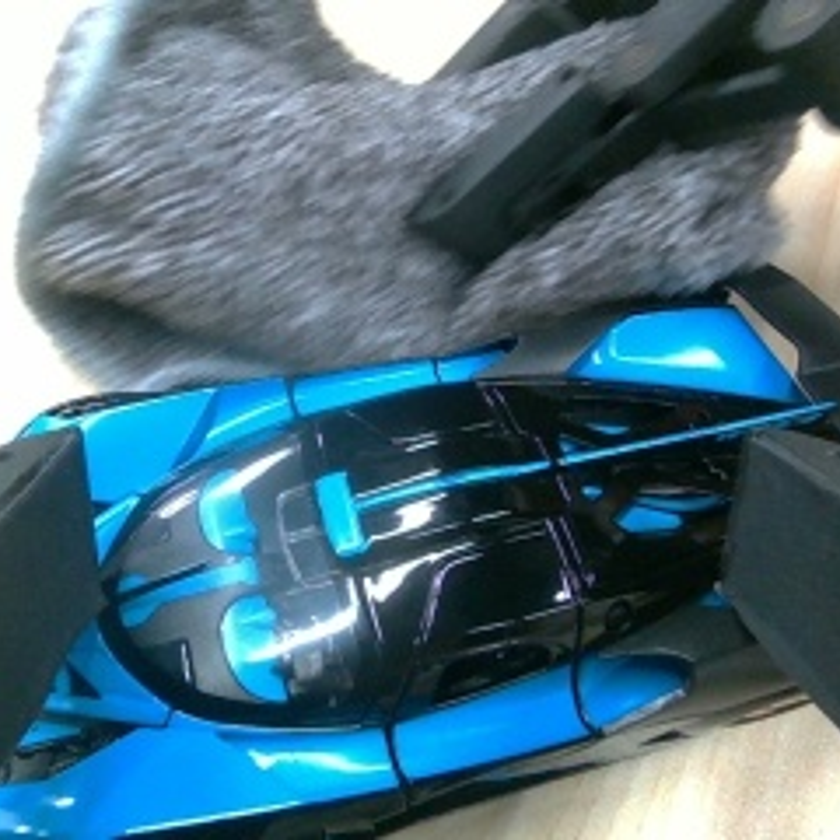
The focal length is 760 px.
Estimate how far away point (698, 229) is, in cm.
11.8
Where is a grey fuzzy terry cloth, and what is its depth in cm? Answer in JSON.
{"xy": [225, 260], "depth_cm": 12.3}
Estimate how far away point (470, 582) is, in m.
0.094
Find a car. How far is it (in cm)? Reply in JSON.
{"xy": [414, 624], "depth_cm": 9.3}
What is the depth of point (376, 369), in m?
0.126
